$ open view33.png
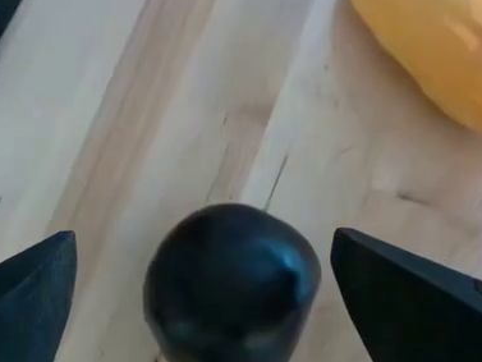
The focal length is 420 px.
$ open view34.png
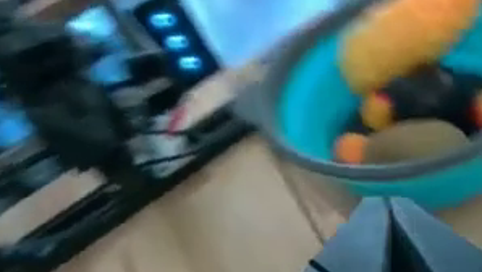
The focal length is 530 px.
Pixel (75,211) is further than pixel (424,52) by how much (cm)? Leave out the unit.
39.4
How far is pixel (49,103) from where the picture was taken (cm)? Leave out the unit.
49.5
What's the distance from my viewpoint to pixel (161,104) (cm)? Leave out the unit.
53.8
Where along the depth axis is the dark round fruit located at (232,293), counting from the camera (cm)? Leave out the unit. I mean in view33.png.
11.3
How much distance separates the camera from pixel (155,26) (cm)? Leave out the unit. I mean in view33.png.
19.4
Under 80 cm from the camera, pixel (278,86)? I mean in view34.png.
Yes
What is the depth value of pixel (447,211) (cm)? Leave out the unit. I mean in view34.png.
32.2
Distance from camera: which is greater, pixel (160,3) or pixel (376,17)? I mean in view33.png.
pixel (160,3)
